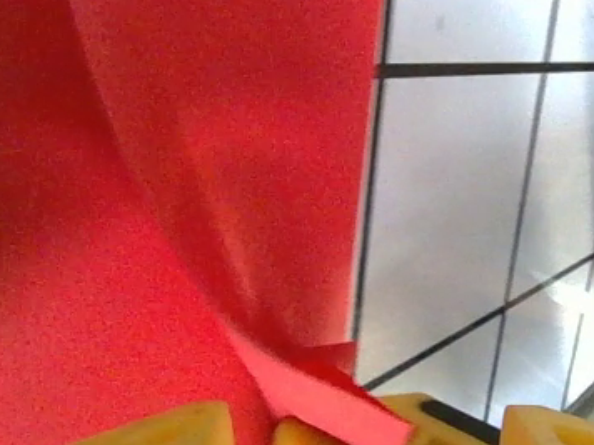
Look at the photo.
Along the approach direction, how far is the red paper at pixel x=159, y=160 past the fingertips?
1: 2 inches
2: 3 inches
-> 1
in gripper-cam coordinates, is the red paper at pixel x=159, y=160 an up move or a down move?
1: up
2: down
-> 1
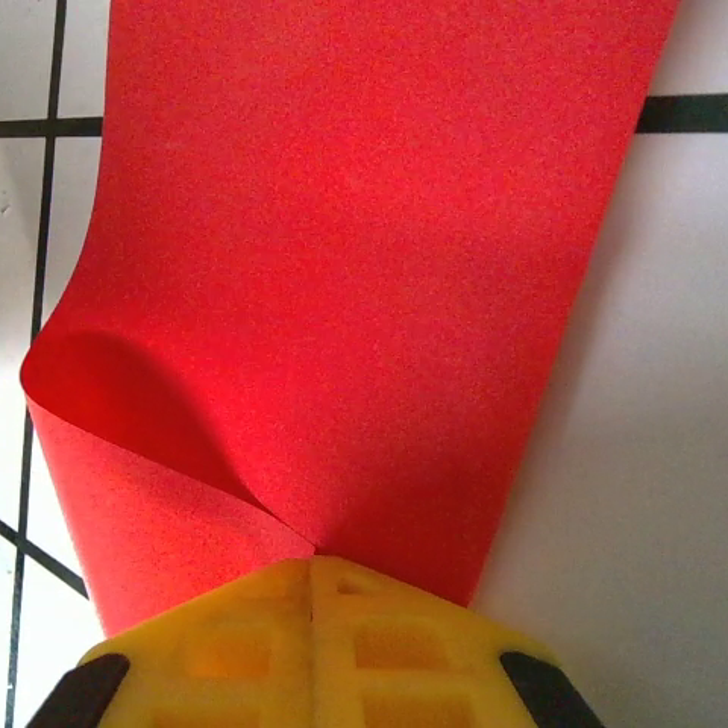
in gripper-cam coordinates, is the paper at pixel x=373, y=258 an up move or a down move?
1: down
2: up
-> 2
